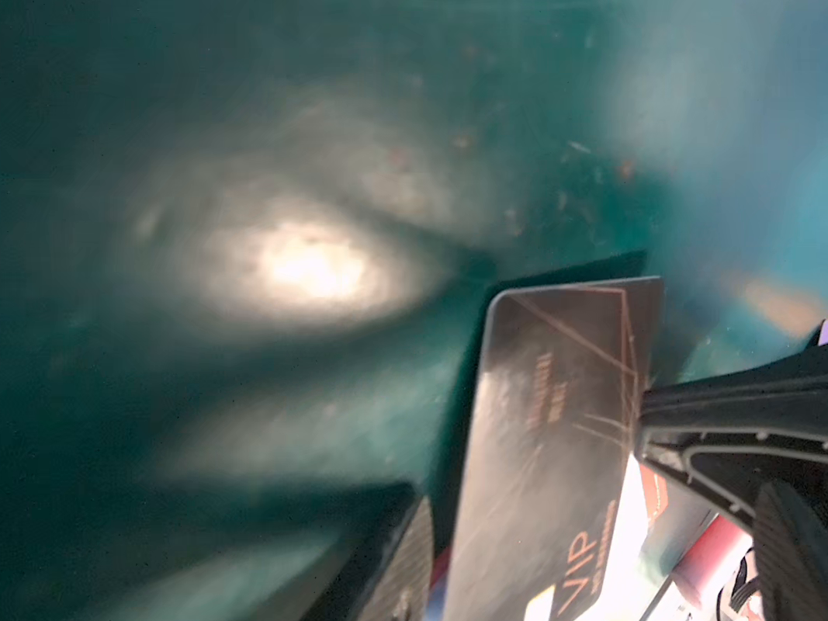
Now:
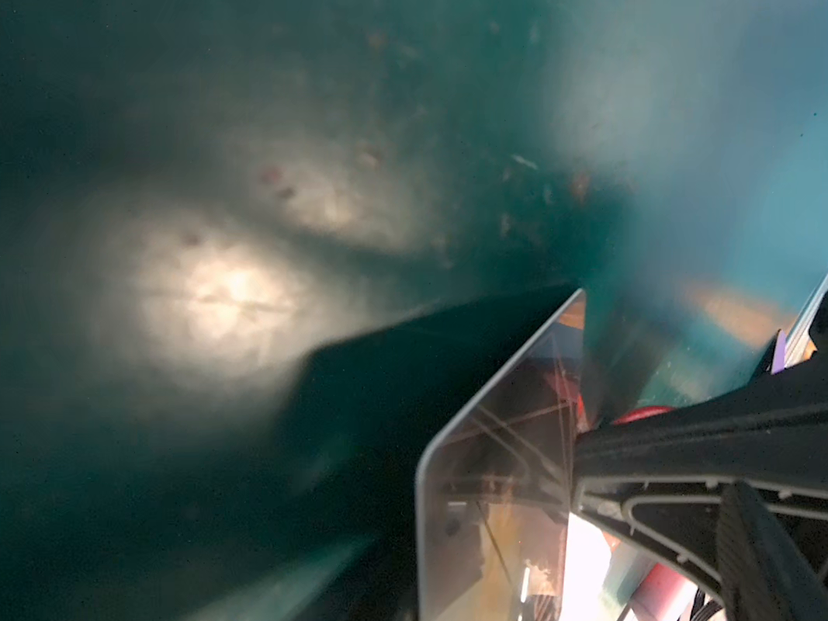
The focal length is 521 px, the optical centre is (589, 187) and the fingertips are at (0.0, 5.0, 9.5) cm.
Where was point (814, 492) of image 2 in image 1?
out of view
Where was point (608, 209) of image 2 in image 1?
[650, 191]
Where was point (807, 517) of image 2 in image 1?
out of view
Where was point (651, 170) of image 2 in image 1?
[692, 158]
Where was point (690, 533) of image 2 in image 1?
[742, 484]
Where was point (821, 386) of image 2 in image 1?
out of view
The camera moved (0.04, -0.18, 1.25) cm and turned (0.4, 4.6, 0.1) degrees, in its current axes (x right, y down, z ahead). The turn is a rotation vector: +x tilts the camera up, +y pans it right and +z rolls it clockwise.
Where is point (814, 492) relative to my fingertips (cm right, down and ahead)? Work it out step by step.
Same point in image 1: out of view, so can't triangulate
Depth ≈ 10.8 cm
Right of the camera ≈ 4.7 cm
Down from the camera ≈ 5.9 cm
From the fingertips = (right, down, depth) − fingertips = (4.7, 5.9, 10.8) − (0.0, 5.0, 9.5) = (4.7, 0.9, 1.3) cm
Between the fingers? maybe
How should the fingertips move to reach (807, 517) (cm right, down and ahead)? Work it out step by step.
Same point in image 1: out of view, so can't triangulate
Depth ≈ 11.3 cm
Right of the camera ≈ 4.7 cm
Down from the camera ≈ 6.7 cm
From the fingertips = (right, down, depth) − fingertips = (4.7, 6.7, 11.3) − (0.0, 5.0, 9.5) = (4.7, 1.7, 1.8) cm
Between the fingers? no
